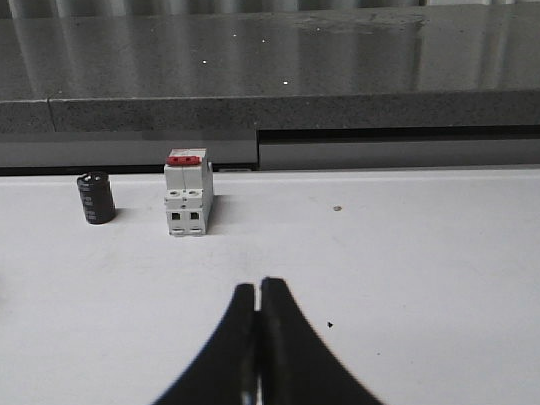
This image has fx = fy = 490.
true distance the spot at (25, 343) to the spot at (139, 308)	3.2 in.
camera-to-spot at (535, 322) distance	14.3 in.
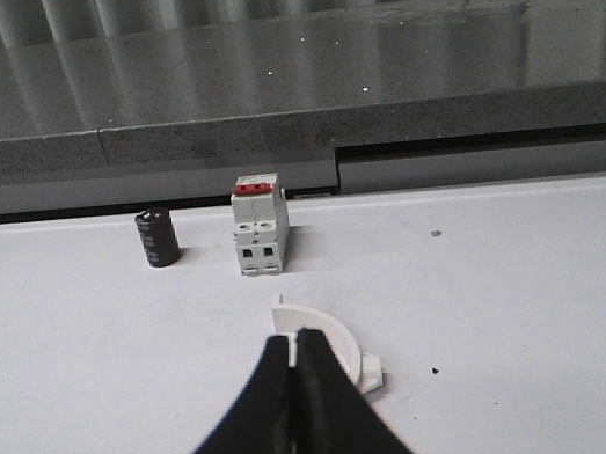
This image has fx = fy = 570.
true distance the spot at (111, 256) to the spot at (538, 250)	14.7 in.
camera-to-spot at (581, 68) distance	20.8 in.
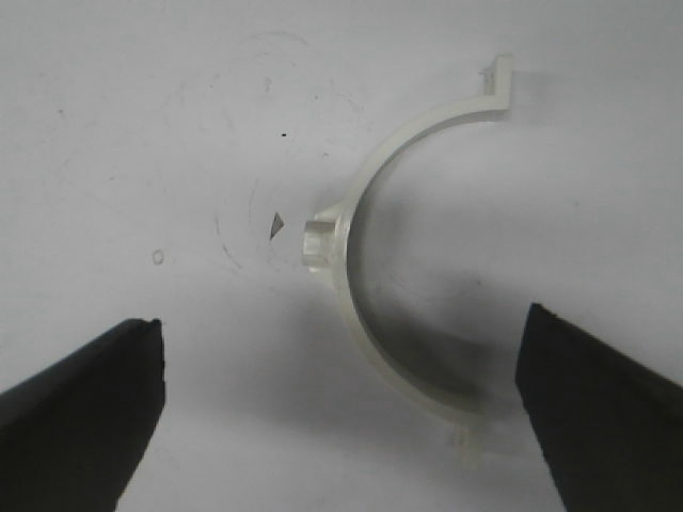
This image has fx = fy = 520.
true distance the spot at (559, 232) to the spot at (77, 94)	8.2 in.
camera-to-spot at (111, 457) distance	3.4 in.
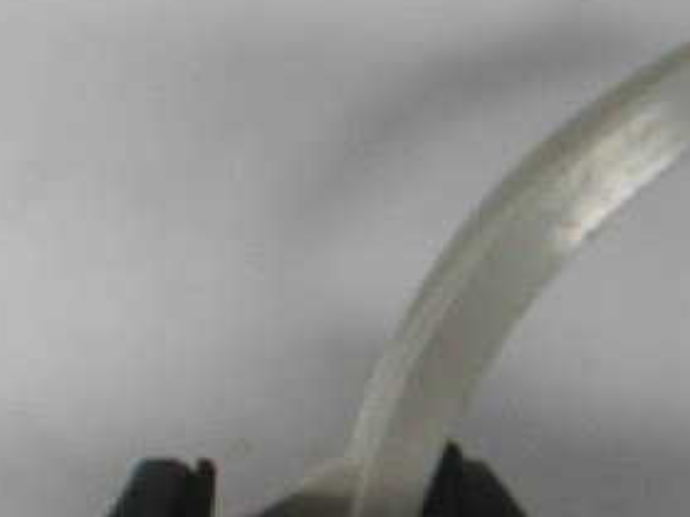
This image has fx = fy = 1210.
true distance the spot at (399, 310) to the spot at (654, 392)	1.8 in.
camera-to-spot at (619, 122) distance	4.2 in.
